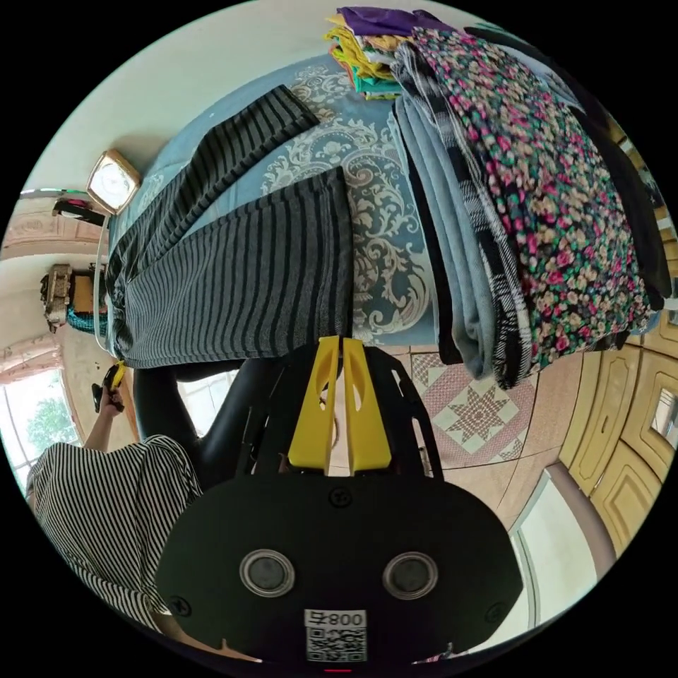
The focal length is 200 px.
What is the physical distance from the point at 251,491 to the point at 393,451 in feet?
0.157

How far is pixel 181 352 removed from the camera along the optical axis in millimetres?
364

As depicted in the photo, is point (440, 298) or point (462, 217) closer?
point (462, 217)

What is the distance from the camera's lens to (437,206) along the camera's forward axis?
135mm

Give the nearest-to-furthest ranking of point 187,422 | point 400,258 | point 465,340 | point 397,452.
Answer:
point 397,452 → point 465,340 → point 400,258 → point 187,422

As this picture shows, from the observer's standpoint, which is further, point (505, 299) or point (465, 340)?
point (465, 340)

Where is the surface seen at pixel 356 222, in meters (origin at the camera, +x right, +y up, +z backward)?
(0.027, 0.177, -0.253)

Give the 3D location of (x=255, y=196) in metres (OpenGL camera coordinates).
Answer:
(-0.155, 0.281, -0.292)

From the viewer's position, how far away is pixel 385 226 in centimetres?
24.3

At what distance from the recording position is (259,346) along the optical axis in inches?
11.01

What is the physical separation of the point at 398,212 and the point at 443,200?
0.431 feet

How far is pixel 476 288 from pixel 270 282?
10.30 inches

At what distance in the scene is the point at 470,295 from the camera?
0.136 metres

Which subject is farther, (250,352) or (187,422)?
(187,422)

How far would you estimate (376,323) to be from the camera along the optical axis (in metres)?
0.265

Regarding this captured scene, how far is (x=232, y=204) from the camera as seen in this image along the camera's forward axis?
0.308 m

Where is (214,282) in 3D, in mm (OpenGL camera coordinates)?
(-227, 118, -314)

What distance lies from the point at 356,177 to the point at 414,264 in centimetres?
16.8

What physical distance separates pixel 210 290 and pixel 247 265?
98 millimetres

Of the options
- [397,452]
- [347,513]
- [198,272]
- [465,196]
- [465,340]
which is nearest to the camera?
[347,513]

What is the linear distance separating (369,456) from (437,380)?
808mm

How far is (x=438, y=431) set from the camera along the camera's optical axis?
2.603 ft

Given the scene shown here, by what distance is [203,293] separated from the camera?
0.324m
